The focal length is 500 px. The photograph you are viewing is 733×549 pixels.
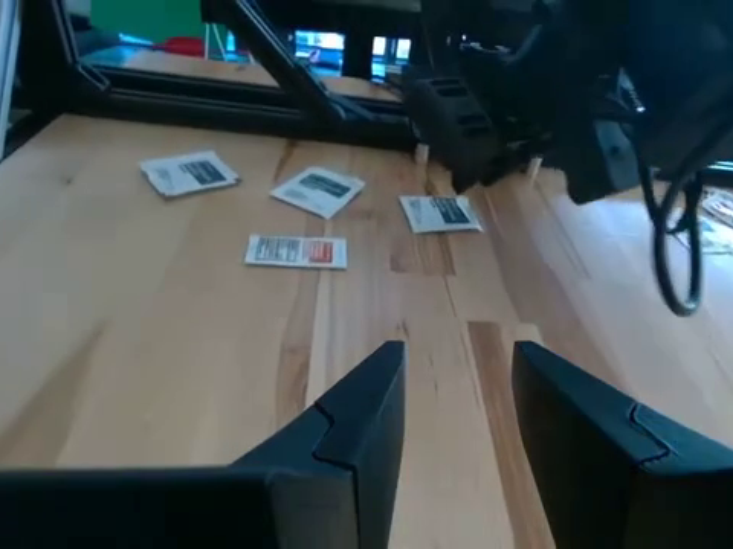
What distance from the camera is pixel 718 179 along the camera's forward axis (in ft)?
1.55

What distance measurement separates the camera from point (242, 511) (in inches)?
1.44

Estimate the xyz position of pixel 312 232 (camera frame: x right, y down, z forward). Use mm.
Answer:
(-36, -29, 343)

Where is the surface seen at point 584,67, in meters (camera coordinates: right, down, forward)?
(0.108, -0.103, 0.234)

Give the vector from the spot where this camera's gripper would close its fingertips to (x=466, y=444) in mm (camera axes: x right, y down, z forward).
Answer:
(24, 60, 117)

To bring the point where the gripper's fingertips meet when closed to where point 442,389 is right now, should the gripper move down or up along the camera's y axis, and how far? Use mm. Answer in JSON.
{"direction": "down", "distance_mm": 40}

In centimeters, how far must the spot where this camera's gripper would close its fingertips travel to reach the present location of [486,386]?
15.4

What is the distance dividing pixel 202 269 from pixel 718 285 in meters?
0.36

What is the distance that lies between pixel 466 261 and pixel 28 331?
0.808 feet

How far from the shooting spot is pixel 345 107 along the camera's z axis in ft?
1.48

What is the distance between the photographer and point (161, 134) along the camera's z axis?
429 millimetres

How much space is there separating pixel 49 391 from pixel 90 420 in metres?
0.03

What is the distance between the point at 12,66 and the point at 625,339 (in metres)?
0.46

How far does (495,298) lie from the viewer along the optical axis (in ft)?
1.00

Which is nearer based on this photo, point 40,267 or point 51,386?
point 51,386

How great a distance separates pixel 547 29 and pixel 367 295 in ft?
0.57

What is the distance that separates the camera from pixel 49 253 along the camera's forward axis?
0.30m

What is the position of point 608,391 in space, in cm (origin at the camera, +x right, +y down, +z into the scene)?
(3.8, 1.9, 7.5)

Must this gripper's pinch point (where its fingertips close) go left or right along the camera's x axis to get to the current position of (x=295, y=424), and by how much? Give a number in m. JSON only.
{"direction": "left", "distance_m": 0.032}

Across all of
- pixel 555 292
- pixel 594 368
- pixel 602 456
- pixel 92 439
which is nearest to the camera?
pixel 602 456

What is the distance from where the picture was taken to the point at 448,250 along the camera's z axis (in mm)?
341

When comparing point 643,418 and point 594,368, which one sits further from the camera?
point 594,368

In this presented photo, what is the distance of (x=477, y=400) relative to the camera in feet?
0.80

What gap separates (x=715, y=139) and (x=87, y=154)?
405 mm

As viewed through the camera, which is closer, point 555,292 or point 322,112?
point 555,292

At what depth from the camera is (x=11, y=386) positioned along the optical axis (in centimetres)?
23.1

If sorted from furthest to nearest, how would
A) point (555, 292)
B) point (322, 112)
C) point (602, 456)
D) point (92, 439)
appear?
point (322, 112), point (555, 292), point (92, 439), point (602, 456)
